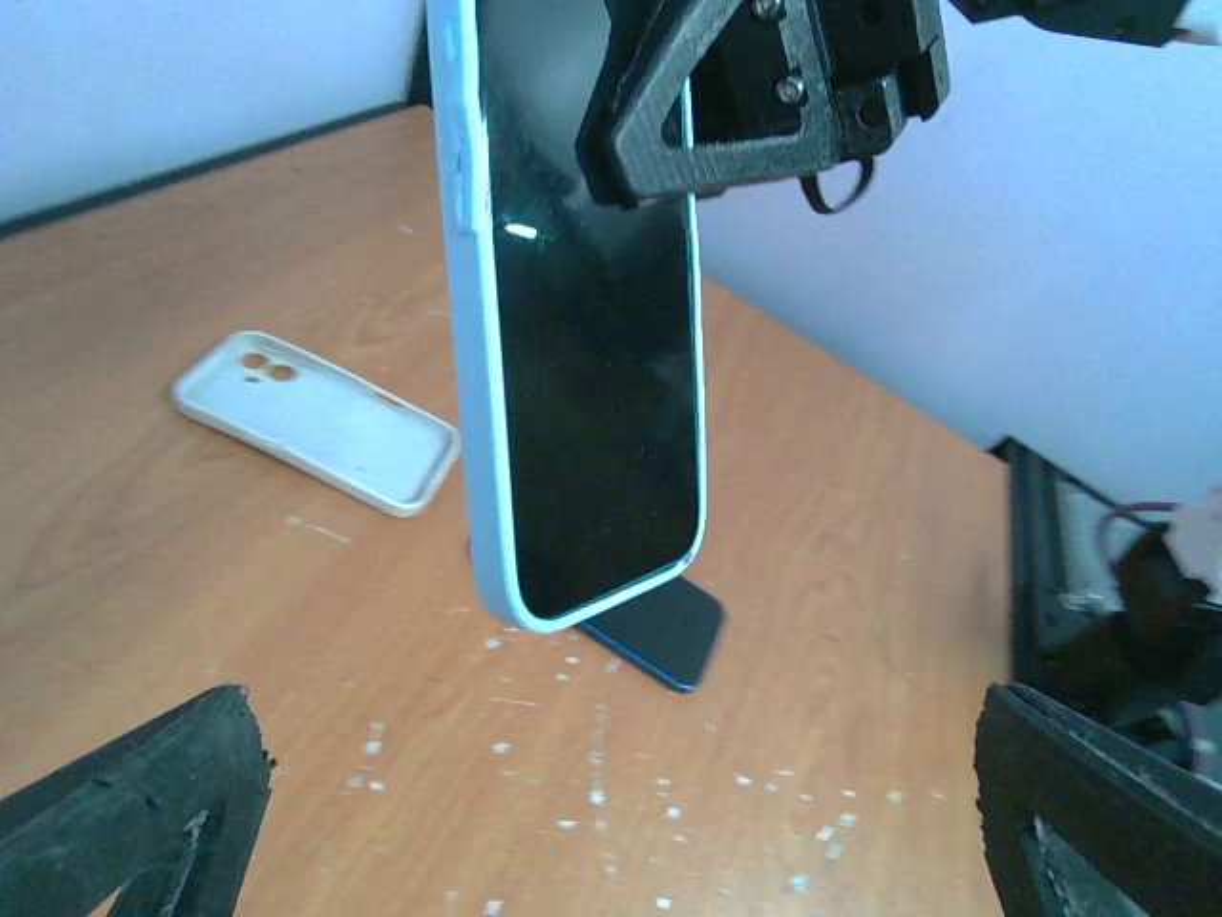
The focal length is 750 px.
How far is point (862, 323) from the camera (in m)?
0.766
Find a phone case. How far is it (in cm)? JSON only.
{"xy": [260, 390], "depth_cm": 43.8}
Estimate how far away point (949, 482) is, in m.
0.678
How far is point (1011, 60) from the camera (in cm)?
60.3
